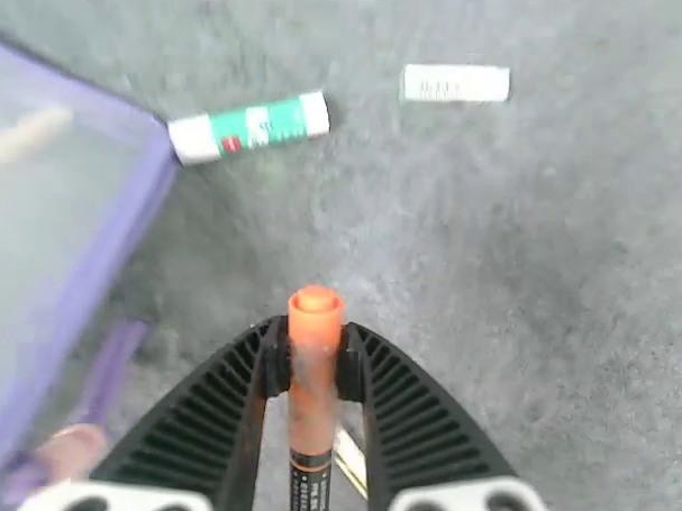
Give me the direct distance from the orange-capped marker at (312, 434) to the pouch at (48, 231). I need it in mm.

roughly 213 mm

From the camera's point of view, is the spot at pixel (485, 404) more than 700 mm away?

no

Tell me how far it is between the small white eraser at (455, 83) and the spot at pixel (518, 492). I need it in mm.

roughly 275 mm

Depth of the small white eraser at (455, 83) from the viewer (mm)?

roughly 307 mm

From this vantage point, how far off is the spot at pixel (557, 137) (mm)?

roughly 314 mm

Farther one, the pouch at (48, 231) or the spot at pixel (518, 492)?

the pouch at (48, 231)

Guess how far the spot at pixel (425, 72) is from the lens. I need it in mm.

roughly 305 mm

